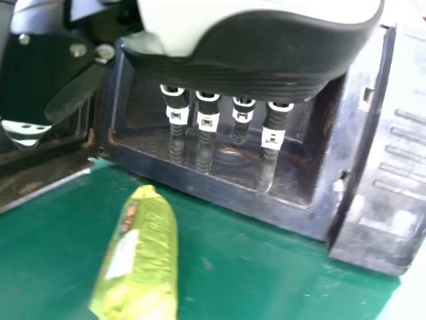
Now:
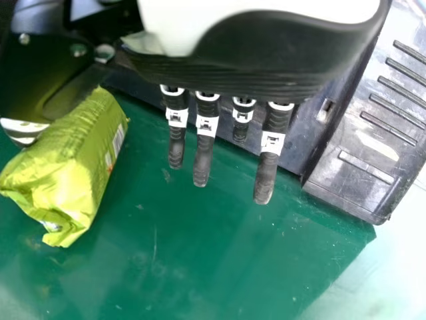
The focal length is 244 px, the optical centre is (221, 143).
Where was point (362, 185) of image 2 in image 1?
[383, 244]
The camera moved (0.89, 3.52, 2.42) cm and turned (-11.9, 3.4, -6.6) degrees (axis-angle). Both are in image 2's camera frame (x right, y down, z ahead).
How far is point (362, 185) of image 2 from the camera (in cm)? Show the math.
Same point in image 1: (383, 244)
Lens distortion: too large to triangulate
Depth ≈ 20.1 cm
